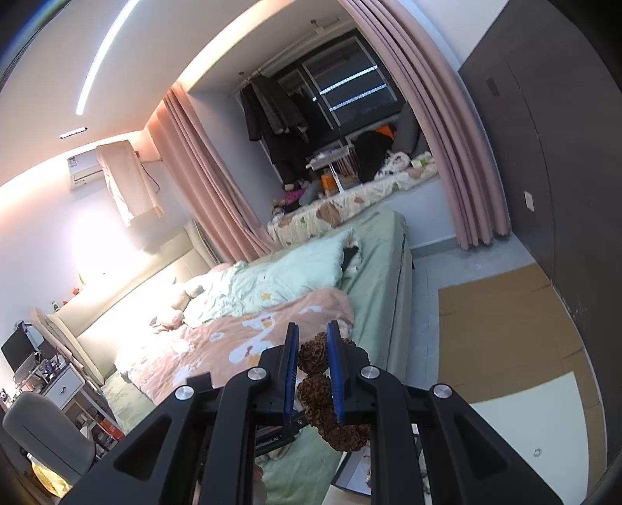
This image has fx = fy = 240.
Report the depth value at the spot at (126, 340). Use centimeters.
The spot at (126, 340) sits about 146.7cm away.
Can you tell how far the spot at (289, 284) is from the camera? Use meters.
Roughly 1.008m.
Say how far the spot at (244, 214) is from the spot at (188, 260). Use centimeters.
Just about 83.9cm.
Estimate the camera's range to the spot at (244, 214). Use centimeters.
Close to 208.0cm.
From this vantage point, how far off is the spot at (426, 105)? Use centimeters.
Roughly 107.5cm.
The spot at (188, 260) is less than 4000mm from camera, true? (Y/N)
Y.
